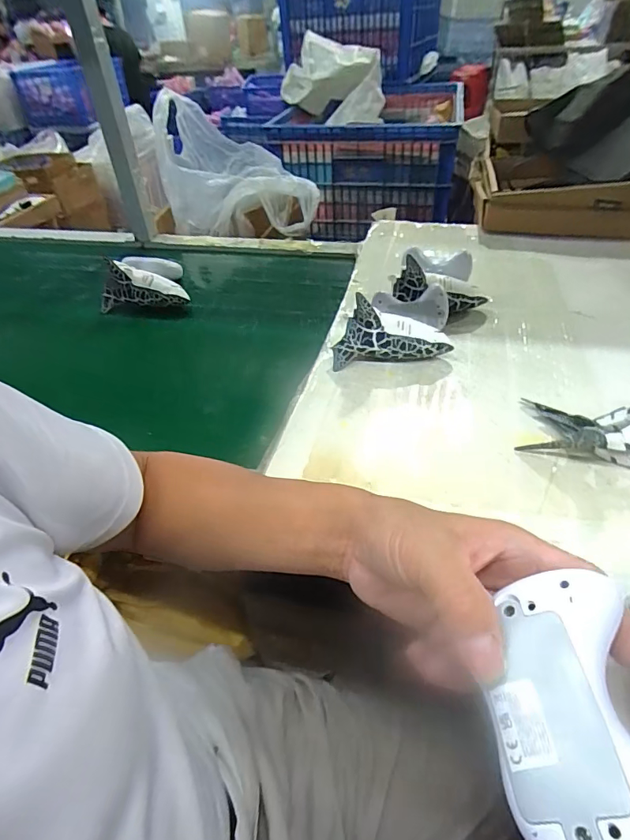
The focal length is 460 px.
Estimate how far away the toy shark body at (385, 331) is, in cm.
63.7
